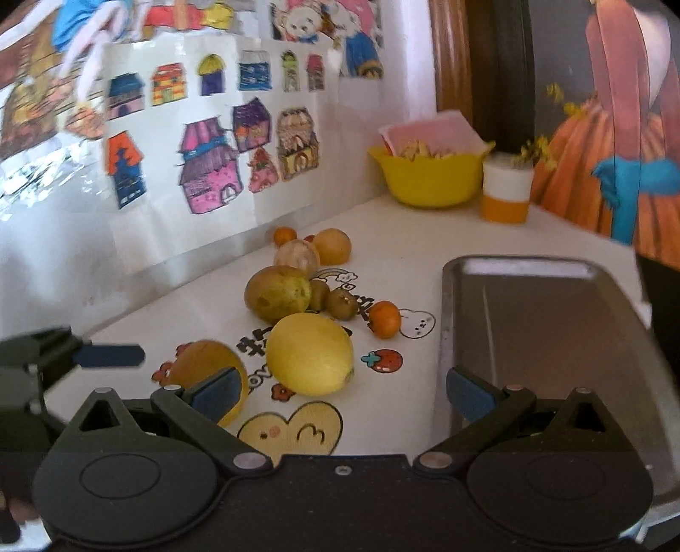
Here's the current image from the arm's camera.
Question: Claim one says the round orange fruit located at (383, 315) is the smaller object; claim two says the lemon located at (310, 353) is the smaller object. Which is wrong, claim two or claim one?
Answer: claim two

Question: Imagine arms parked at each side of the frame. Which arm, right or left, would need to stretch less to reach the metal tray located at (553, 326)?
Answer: right

